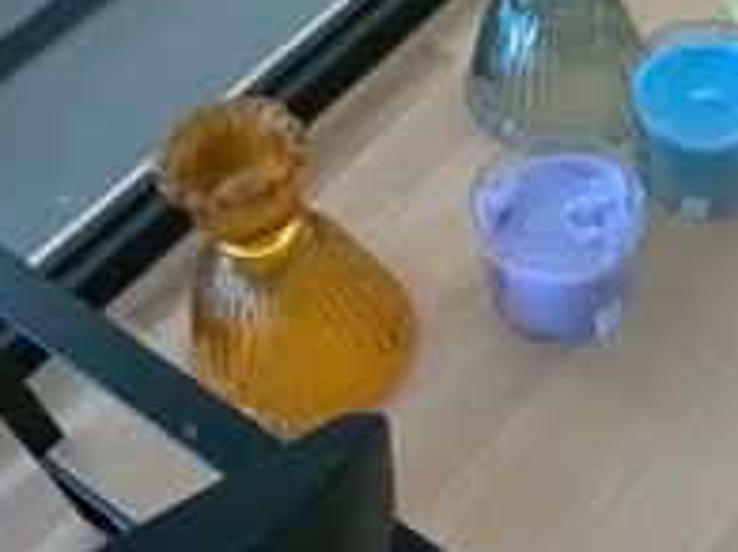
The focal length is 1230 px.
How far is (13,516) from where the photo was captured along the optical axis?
0.43 m

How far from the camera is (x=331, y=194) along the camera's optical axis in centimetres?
43.6

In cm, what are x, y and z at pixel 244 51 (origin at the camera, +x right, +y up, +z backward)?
(-16.5, 31.9, -180.2)

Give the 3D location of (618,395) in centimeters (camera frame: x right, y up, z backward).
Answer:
(7.6, -3.6, -36.7)

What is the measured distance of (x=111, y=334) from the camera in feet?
0.78

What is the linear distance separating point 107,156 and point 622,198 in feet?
4.67

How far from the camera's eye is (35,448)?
1.295 ft

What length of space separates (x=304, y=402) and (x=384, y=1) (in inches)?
8.86

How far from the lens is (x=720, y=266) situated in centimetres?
38.7

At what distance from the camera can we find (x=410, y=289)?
0.41 metres

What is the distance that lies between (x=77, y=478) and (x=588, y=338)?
0.516ft

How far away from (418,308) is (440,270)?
0.054 feet

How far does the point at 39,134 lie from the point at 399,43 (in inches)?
51.81

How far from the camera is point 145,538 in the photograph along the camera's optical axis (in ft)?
0.28

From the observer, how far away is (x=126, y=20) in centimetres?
188.5

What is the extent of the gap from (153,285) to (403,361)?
12.9 cm

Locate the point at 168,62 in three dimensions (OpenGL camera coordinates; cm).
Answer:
(-26.8, 30.2, -181.3)

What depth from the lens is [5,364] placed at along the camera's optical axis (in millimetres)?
368
